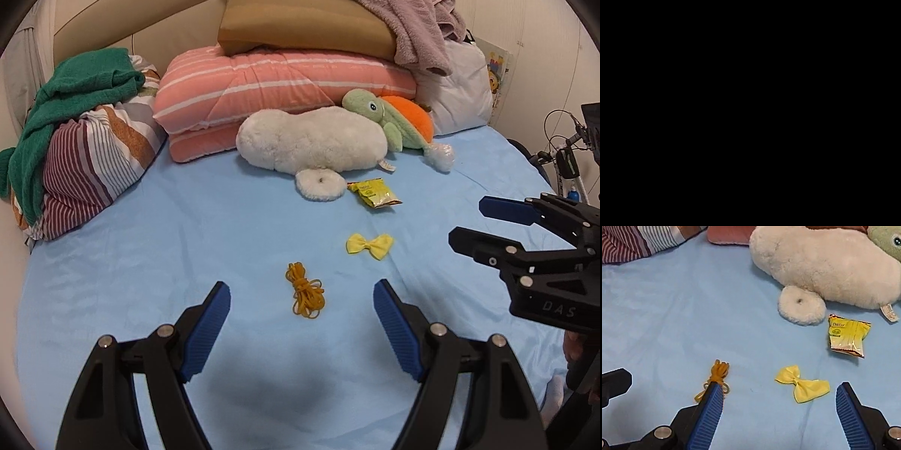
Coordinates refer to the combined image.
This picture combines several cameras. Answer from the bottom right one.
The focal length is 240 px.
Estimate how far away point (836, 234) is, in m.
0.366
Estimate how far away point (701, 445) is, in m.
0.084
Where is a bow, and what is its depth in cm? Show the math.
Location: (802, 384)
Endpoints: (777, 373), (821, 396)
Size in the image = sqrt((821 - 777)^2 + (396 - 373)^2) = 50 px
Real size ≈ 6.6 cm
Distance from the camera = focal length * real size / size in the image = 240 * 6.6 / 50 = 31.7 cm
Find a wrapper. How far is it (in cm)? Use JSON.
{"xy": [846, 336], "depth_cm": 31.8}
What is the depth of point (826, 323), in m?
0.374
